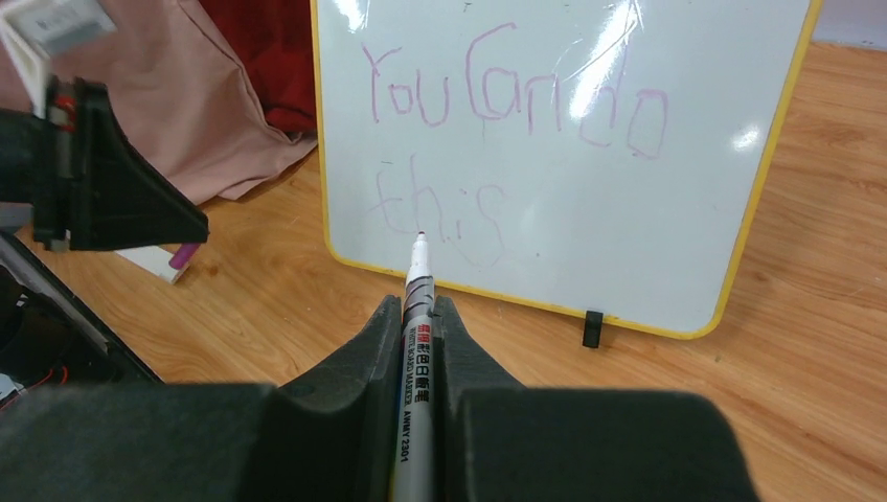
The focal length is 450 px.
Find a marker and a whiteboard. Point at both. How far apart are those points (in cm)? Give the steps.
Marker: at (414, 449), depth ≈ 8.9 cm
Whiteboard: at (549, 130), depth ≈ 32.8 cm
Gap across the image ≈ 15.3 cm
Depth gap = 32.8 - 8.9 = 23.9 cm
Distance = sqrt(gap across the image^2 + depth gap^2) = sqrt(15.3^2 + 23.9^2) = 28.4 cm
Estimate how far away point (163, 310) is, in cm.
49.8
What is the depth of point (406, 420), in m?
0.096
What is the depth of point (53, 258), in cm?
58.2
